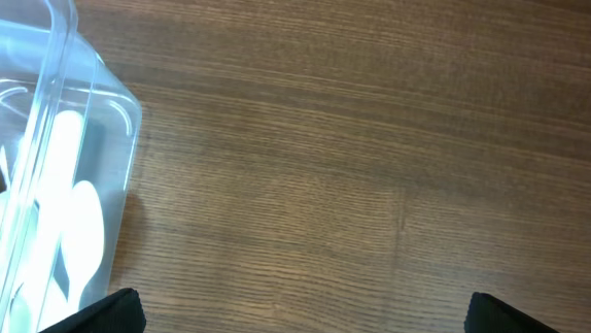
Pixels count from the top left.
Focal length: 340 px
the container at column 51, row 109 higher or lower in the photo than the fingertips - higher
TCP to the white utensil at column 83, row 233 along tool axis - 10 cm
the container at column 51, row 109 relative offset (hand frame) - left: 10 cm / up: 4 cm / forward: 6 cm
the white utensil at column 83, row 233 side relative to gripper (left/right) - left
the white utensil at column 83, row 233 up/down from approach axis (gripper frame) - down: 4 cm
